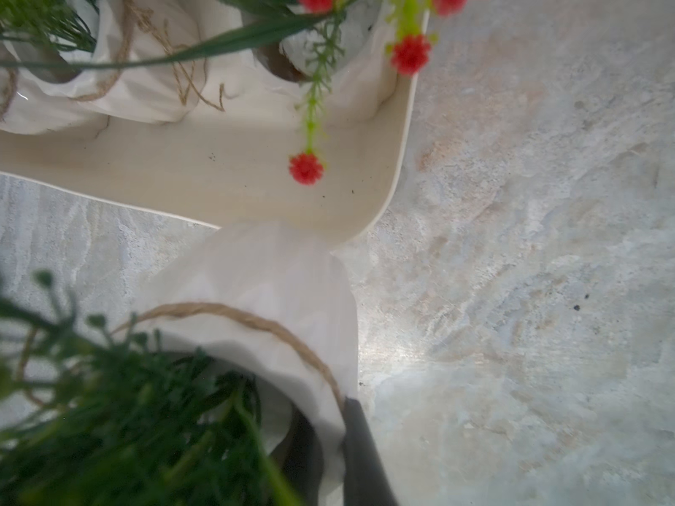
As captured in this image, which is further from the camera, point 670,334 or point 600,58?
point 670,334

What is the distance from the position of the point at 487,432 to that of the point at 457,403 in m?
0.037

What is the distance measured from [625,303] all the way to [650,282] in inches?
0.78

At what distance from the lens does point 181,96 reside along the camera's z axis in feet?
0.686

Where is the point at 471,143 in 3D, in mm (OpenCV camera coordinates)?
(94, -72, 201)

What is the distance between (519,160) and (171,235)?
0.290 metres

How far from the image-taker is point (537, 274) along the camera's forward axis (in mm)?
212

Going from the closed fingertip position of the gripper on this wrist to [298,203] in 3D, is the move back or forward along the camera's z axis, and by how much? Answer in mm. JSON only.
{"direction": "forward", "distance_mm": 135}

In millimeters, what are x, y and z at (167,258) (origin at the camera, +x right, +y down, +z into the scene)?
(-160, 5, 267)

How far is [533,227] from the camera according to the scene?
20.5 cm

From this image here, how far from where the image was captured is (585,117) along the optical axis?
185 mm

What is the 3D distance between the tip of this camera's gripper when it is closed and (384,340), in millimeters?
156

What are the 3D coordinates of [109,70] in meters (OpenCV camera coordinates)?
(-0.129, -0.096, 0.160)

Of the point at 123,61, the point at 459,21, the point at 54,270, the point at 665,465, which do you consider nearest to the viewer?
the point at 123,61

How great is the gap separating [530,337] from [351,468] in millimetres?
216

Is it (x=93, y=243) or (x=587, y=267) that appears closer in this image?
(x=587, y=267)

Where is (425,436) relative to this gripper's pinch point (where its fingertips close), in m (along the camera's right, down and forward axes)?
(0.080, 0.105, 0.163)

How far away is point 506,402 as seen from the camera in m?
0.239

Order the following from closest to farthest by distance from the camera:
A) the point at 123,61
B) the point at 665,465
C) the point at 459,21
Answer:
1. the point at 123,61
2. the point at 459,21
3. the point at 665,465

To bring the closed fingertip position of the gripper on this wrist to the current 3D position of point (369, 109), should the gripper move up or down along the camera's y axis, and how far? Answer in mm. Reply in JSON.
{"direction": "up", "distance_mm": 145}

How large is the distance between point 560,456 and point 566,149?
233mm

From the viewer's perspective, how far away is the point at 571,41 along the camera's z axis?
0.179 m

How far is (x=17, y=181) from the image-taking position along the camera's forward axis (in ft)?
0.919

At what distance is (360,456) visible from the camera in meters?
0.068

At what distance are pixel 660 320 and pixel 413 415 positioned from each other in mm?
193

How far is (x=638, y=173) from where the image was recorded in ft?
0.611
